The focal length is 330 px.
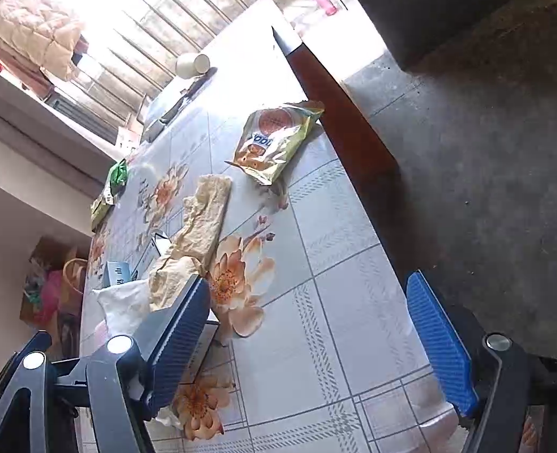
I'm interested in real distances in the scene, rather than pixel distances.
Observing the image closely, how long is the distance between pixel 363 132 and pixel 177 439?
2.236 feet

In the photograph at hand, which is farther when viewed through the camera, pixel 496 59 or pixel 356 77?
pixel 356 77

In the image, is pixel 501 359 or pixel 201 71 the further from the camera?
pixel 201 71

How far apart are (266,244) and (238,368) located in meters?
0.114

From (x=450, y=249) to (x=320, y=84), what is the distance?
439 mm

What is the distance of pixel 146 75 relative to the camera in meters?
2.146

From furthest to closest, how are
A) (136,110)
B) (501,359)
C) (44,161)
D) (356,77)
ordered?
(136,110) > (44,161) > (356,77) > (501,359)

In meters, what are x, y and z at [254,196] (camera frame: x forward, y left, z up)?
(0.335, 0.025, 0.030)

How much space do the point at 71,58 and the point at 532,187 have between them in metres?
2.338

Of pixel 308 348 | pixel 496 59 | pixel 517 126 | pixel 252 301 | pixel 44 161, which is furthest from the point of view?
pixel 44 161

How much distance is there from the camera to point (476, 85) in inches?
28.03

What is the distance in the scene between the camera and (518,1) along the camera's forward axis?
672 millimetres

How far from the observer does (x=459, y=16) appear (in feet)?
2.448

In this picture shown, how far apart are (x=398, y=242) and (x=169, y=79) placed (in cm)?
216.9

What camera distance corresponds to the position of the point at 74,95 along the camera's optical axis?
2090 millimetres

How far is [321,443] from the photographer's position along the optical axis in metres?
0.188

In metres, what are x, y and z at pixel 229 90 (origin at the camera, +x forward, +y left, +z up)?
(0.496, 0.083, 0.218)

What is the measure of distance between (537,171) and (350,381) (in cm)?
65.4

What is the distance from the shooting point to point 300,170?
30.6 cm

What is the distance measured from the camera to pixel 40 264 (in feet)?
4.314

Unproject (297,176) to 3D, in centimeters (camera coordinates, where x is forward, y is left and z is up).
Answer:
(30.4, -1.8, 4.7)

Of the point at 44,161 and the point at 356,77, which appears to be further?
the point at 44,161

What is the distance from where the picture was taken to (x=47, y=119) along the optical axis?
108.4 centimetres
